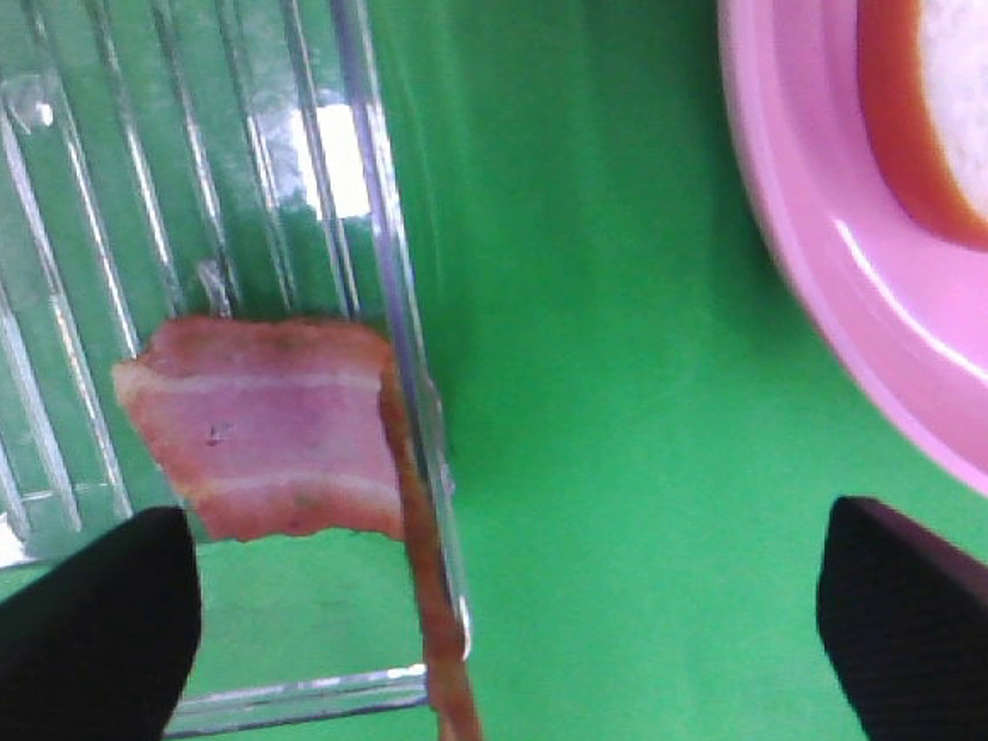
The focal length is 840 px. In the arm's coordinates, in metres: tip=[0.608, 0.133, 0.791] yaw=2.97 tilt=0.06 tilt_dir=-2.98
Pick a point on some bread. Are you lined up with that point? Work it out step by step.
Bread: pixel (956, 46)
Spot straight below the gripper: (487, 396)
Gap right in the image ≈ 0.073 m
Gap up in the image ≈ 0.071 m
Image right, in the arm's axes = (cos(yaw), sin(yaw)) = (cos(2.97), sin(2.97)) = (-0.985, 0.171)
Image up, in the arm's axes = (-sin(yaw), cos(yaw)) = (-0.171, -0.985)
Move = gap right × image right + gap up × image up = 0.073 × (-0.985, 0.171) + 0.071 × (-0.171, -0.985) = (-0.084, -0.057) m
New position = tip + move = (0.608, 0.133) + (-0.084, -0.057) = (0.524, 0.076) m
Length of the move = √((-0.084)² + (-0.057)²) = 0.102 m
Lined up (within 0.02 m)? 0.102 ≥ 0.02, so no
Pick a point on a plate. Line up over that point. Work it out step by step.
Plate: pixel (941, 327)
Spot straight below the gripper: (487, 396)
Gap right in the image ≈ 0.087 m
Gap up in the image ≈ 0.019 m
Image right, in the arm's axes = (cos(yaw), sin(yaw)) = (cos(2.97), sin(2.97)) = (-0.985, 0.171)
Image up, in the arm's axes = (-sin(yaw), cos(yaw)) = (-0.171, -0.985)
Move = gap right × image right + gap up × image up = 0.087 × (-0.985, 0.171) + 0.019 × (-0.171, -0.985) = (-0.089, -0.004) m
New position = tip + move = (0.608, 0.133) + (-0.089, -0.004) = (0.519, 0.129) m
Length of the move = √((-0.089)² + (-0.004)²) = 0.089 m
Lined up before moving (within 0.02 m)? 0.089 ≥ 0.02, so no
